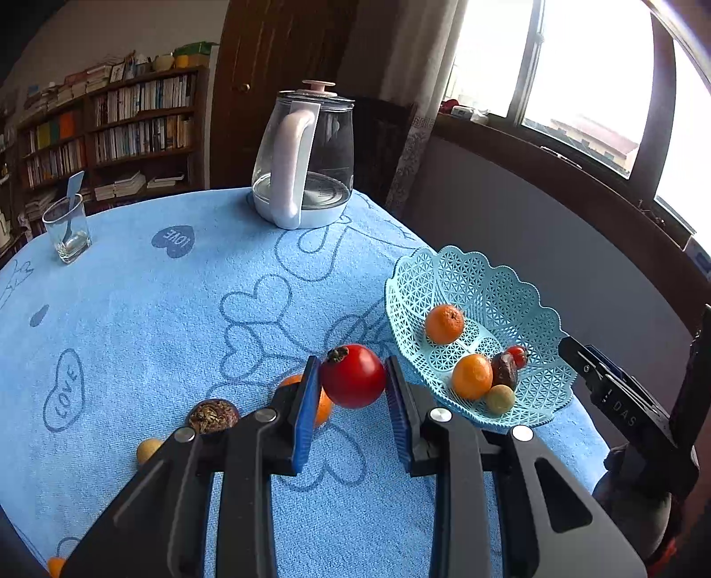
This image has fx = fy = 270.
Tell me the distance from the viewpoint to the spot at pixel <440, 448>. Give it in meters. approximately 0.065 m
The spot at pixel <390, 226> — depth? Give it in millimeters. approximately 421 mm
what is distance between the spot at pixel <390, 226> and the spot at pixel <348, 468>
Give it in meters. approximately 0.351 m
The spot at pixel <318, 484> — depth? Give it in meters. approximately 0.146 m
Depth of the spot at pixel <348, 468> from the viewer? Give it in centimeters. approximately 15.9 cm
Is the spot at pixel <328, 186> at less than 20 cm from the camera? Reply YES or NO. NO
